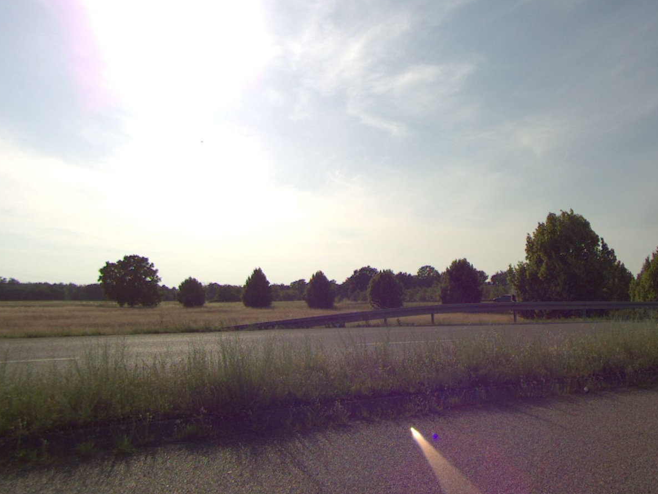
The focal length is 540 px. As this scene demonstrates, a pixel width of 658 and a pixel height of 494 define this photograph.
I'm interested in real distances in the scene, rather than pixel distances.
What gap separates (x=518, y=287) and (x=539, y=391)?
23.4 m

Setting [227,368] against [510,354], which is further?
[510,354]

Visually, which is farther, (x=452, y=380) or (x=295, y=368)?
(x=452, y=380)

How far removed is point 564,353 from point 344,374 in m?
3.91

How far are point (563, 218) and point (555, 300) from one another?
23.8 feet

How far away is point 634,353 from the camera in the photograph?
8.86m

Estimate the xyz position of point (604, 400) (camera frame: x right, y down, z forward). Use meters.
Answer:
(3.47, 1.85, 6.68)

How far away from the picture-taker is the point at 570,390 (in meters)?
7.18

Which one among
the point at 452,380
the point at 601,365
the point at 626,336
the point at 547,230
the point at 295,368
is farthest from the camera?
the point at 547,230

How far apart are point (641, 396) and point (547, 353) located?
1691mm

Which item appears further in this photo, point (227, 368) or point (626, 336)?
point (626, 336)

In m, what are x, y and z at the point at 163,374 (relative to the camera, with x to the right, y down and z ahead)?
(-1.79, 1.33, 5.89)

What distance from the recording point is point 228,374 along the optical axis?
19.3 ft

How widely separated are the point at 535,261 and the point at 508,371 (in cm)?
2279

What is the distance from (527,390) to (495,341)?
4.72 ft

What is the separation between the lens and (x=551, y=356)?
26.8ft

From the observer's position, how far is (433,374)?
698cm

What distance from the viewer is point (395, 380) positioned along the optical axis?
668 centimetres

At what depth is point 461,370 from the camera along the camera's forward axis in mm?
7077

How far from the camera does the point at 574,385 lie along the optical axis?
24.5 ft

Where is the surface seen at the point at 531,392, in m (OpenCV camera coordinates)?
(2.66, 1.83, 6.98)

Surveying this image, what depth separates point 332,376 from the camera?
657cm

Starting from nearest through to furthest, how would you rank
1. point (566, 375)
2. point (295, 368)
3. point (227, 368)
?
point (227, 368) → point (295, 368) → point (566, 375)
